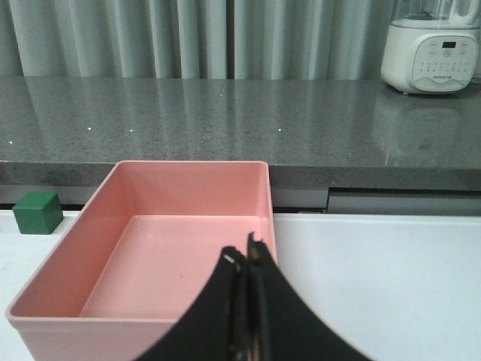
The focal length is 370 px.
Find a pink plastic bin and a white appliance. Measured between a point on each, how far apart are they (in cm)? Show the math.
Pink plastic bin: pixel (136, 259), depth ≈ 53.0 cm
White appliance: pixel (431, 49), depth ≈ 88.3 cm
Offset in the image plane ≈ 73.1 cm
Depth offset = 88.3 − 53.0 = 35.3 cm
Total distance = √(offset in the image plane² + depth offset²) = √(73.1² + 35.3²) = 81.2 cm
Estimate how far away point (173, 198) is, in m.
0.614
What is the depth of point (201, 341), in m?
0.067
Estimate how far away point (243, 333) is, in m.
0.089
